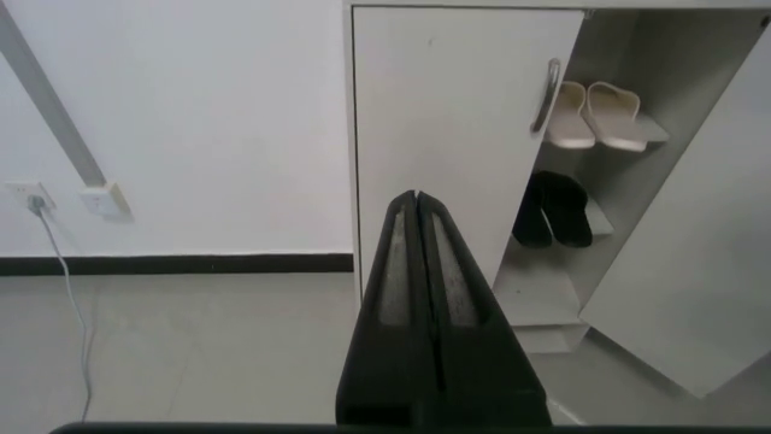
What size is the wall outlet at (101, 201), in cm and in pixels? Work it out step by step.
Real size ≈ 7.2 cm
Edges: (87, 205), (122, 197)
Apparent size = √((122 − 87)² + (205 − 197)²) = 36 px
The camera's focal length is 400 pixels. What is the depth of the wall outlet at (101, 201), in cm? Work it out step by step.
Distance from the camera = focal length × real size / apparent size = 400 × 7.2 / 36 = 80.0 cm
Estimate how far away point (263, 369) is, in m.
0.84
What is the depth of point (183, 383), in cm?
82.2
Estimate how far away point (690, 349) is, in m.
0.66
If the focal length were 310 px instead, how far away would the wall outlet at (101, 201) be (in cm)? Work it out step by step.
Distance from the camera = focal length × real size / apparent size = 310 × 7.2 / 36 = 62.0 cm
